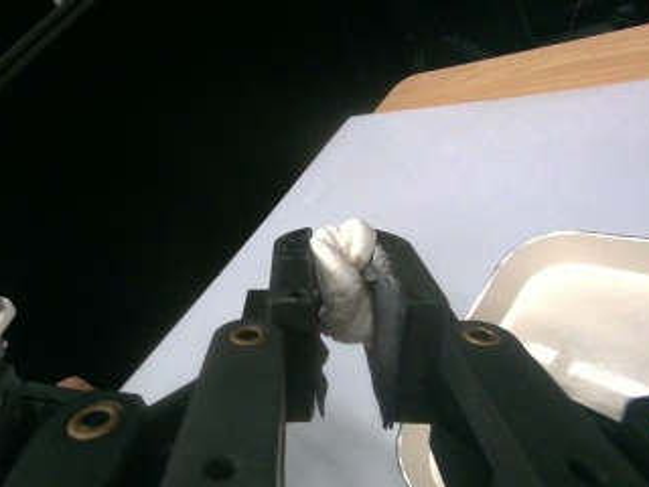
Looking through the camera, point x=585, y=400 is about eight inches away.
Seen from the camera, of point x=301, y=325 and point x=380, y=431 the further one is point x=380, y=431.
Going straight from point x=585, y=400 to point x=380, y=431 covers four inches.
